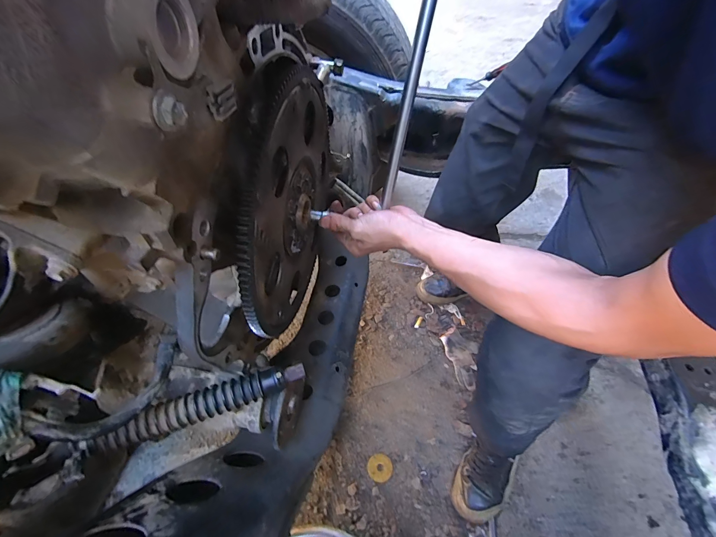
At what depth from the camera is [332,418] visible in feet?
1.715

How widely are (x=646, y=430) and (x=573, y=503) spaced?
266mm

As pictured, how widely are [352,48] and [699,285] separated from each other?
0.887 metres

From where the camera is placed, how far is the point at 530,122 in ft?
1.568

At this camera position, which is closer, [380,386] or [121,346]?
[121,346]

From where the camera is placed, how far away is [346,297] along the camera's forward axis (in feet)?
2.155

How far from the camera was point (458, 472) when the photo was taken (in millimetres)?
726

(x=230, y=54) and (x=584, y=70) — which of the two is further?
(x=584, y=70)

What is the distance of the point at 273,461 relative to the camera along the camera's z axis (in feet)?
1.382

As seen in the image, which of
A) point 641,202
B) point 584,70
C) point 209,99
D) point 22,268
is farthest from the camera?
point 584,70

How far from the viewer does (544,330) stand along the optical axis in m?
0.306

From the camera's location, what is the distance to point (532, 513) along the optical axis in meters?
0.706

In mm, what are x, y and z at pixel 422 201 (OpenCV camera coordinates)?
(279, -288, 1396)

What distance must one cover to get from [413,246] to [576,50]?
32.1 centimetres

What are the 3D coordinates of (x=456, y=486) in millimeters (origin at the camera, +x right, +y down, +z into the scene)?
(220, 485, 721)

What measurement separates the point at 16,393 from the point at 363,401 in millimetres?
728

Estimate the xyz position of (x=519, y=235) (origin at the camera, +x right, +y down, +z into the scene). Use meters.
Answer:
(0.615, -0.124, 1.230)

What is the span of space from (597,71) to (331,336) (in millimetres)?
540

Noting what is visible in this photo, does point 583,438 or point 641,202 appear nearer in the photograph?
point 641,202

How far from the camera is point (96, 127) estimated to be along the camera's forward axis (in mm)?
142

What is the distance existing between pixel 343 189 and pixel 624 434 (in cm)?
88.9

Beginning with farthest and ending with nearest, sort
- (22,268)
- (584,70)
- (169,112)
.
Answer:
(584,70) > (22,268) > (169,112)

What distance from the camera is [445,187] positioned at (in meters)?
0.626
